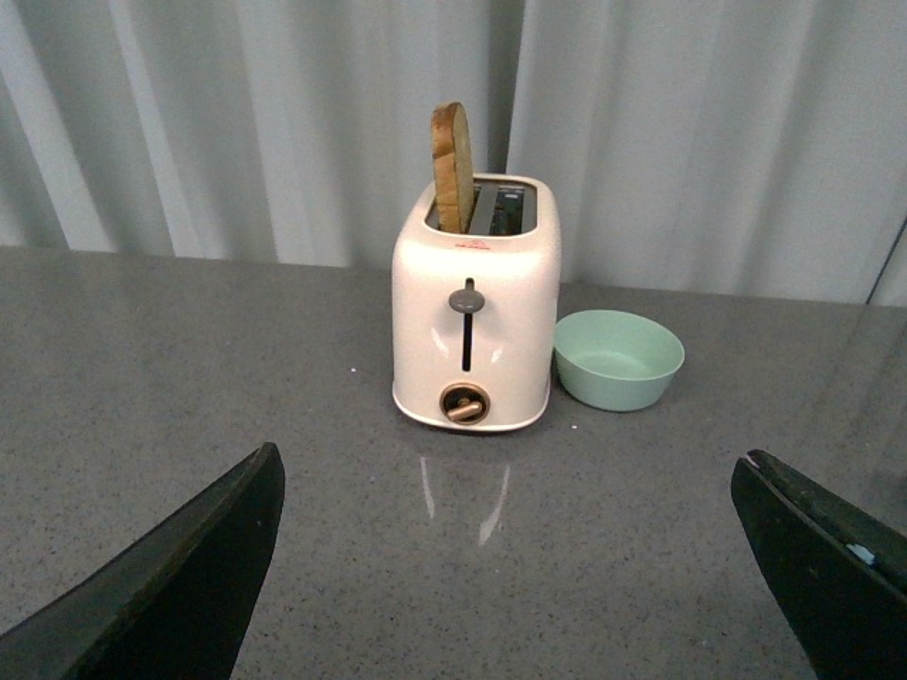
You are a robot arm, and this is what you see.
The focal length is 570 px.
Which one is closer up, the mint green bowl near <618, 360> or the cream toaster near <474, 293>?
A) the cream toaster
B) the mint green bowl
A
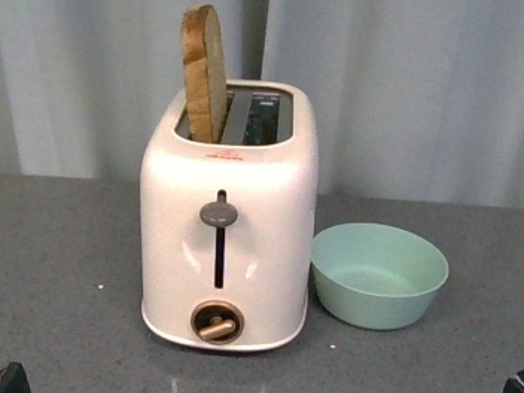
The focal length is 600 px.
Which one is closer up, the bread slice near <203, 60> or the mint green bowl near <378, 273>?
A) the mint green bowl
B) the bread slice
B
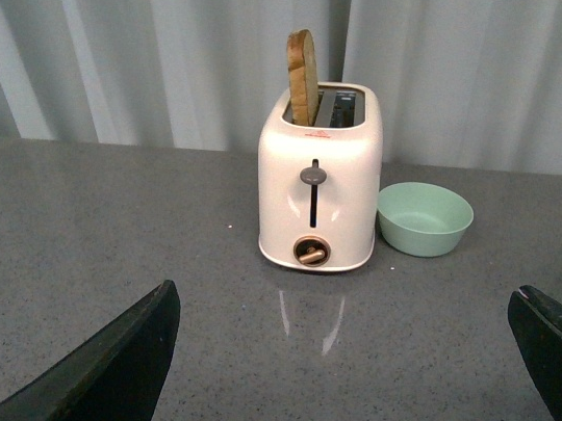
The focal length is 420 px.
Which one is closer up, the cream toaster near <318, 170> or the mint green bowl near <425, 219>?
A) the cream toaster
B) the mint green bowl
A
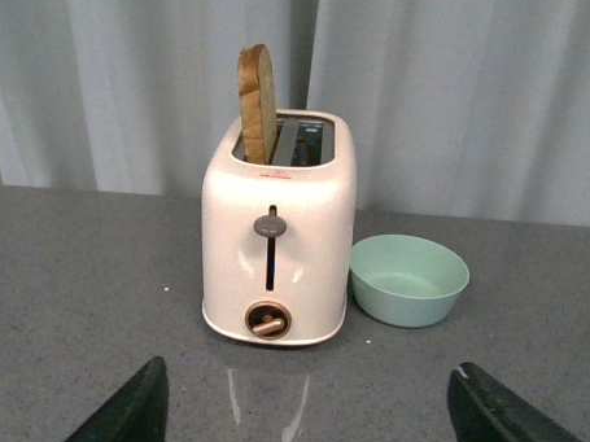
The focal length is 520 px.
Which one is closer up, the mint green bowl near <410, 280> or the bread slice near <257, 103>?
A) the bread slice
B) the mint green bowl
A
